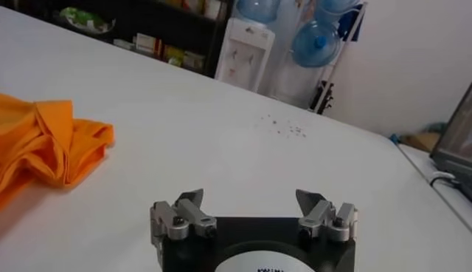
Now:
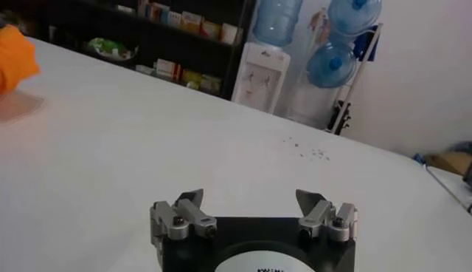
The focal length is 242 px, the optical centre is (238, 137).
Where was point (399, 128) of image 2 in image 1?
[378, 109]
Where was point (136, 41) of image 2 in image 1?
[113, 13]
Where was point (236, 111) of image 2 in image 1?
[216, 88]
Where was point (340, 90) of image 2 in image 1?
[323, 70]
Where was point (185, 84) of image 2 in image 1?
[167, 60]
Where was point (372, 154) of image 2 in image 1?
[348, 133]
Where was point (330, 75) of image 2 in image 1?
[314, 55]
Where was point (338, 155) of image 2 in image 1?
[315, 133]
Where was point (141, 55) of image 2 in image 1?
[119, 28]
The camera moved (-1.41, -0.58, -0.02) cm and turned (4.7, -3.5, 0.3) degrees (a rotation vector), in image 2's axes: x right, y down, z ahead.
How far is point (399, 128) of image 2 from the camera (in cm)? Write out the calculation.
Match in image 1: (378, 109)
Lens distortion: small
With the camera's turn undone = (378, 109) rotated by (-4.7, 3.5, -0.3) degrees = (397, 127)
Shift in x = 397 - 399 = -2 px, too small to triangulate
Depth: about 188.3 cm
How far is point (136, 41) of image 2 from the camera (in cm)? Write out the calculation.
Match in image 1: (113, 13)
Lens distortion: small
With the camera's turn undone = (113, 13) rotated by (-4.7, 3.5, -0.3) degrees = (135, 41)
Shift in x = 135 - 136 = -1 px, too small to triangulate
Depth: about 194.7 cm
